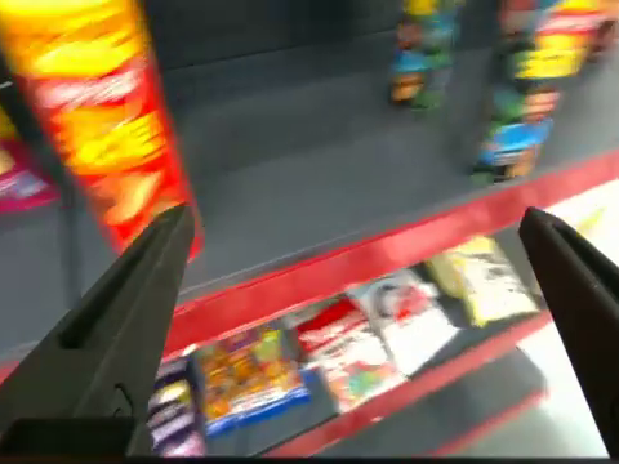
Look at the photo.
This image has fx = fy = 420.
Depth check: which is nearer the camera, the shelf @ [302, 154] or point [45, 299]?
Point [45, 299].
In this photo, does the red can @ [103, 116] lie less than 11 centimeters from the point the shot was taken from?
No.
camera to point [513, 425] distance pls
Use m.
~1.090 meters.
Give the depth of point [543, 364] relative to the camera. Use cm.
~122.2 centimeters.
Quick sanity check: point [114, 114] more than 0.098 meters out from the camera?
Yes.
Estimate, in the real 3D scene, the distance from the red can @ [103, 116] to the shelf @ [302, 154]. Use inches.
~9.4 inches.
